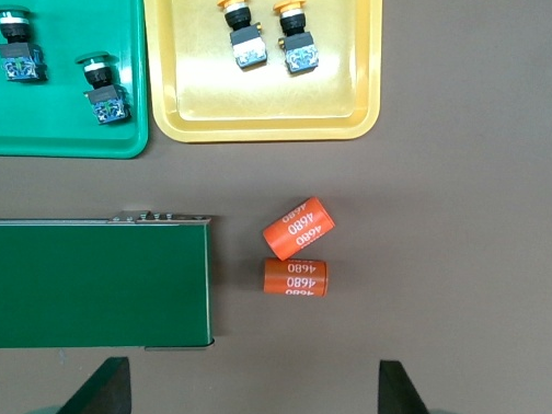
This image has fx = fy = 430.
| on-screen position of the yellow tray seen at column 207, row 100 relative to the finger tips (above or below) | above |
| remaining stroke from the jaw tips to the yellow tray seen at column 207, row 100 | 14.7 inches |
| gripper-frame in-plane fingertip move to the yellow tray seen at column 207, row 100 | left 3.2 inches and up 6.3 inches |
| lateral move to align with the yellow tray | left 3.2 inches |
